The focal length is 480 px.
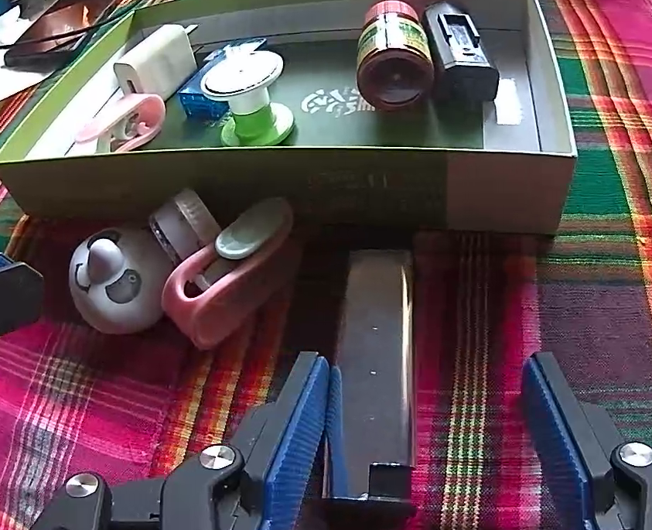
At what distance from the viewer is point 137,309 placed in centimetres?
14.5

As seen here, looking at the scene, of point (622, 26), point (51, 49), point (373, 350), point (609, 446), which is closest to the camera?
point (609, 446)

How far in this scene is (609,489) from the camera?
6.3 cm

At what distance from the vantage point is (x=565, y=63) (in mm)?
204

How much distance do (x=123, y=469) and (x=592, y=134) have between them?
213 millimetres

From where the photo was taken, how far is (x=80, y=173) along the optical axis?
0.170 meters

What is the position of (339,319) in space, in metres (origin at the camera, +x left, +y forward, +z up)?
(-0.004, 0.136, -0.016)

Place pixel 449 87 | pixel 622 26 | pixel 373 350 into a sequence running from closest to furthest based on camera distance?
pixel 373 350
pixel 449 87
pixel 622 26

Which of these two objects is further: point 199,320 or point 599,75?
point 599,75

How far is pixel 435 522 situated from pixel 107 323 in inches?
4.41

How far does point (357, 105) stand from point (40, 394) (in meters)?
0.177

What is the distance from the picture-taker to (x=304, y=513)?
0.112m

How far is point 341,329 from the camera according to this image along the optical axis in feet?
0.435

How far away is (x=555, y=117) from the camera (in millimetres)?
143

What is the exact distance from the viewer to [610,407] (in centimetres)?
10.8

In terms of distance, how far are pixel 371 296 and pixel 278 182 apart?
47 millimetres

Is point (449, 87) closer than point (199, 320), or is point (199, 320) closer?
point (199, 320)

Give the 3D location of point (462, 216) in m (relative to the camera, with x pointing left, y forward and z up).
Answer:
(-0.043, 0.146, 0.015)

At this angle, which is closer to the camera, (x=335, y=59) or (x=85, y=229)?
(x=85, y=229)

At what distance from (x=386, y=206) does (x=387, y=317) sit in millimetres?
38

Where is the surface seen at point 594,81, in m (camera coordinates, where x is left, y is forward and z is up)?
(-0.127, 0.192, 0.090)

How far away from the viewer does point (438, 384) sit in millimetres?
125

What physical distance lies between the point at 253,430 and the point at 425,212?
0.089 m
